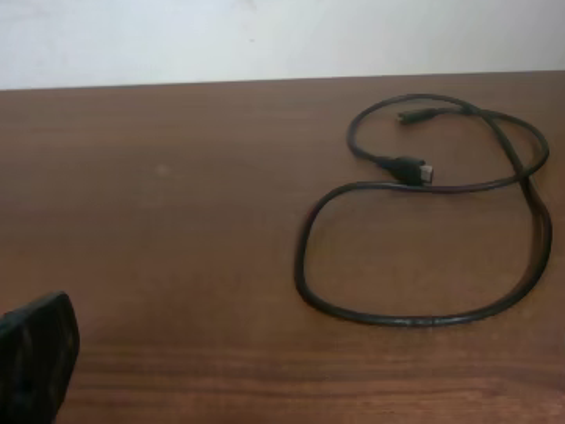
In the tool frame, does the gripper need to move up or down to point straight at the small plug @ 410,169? down
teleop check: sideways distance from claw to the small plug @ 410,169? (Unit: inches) 3 in to the right
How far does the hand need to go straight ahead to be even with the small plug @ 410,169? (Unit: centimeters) ~30 cm
